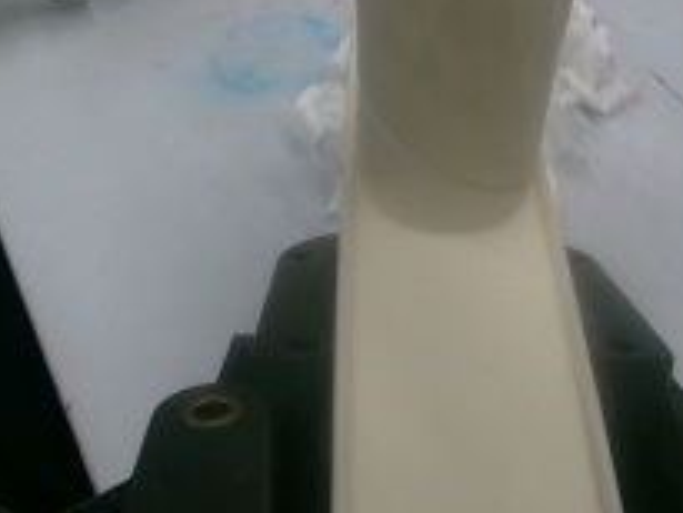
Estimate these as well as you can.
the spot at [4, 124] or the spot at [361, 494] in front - The spot at [361, 494].
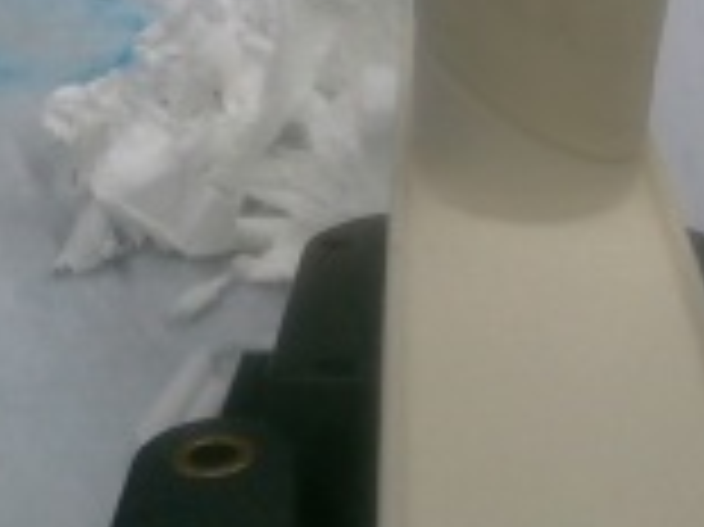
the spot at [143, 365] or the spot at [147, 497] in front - The spot at [147, 497].
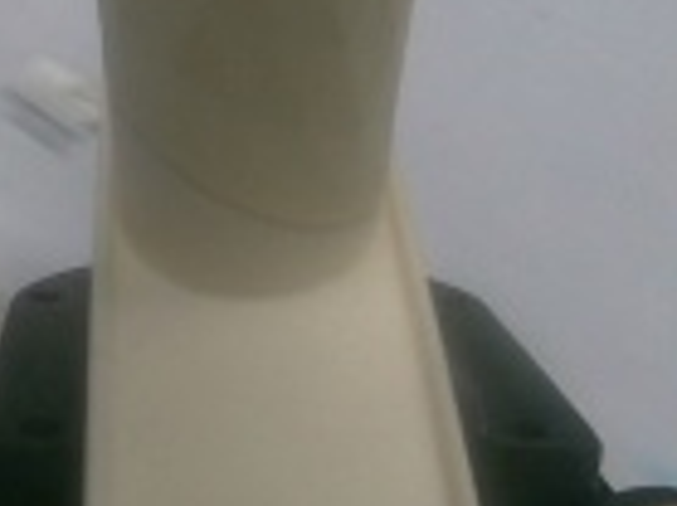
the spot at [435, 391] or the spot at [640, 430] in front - The spot at [435, 391].
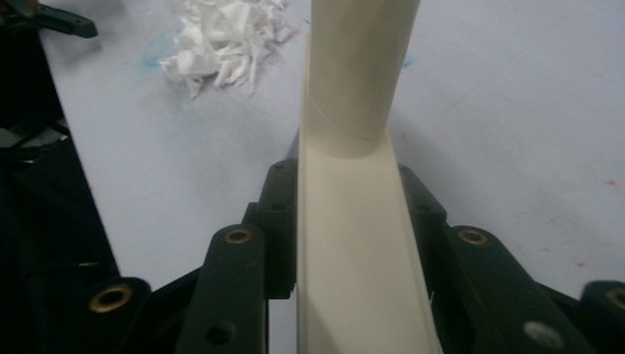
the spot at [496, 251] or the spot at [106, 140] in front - The spot at [496, 251].
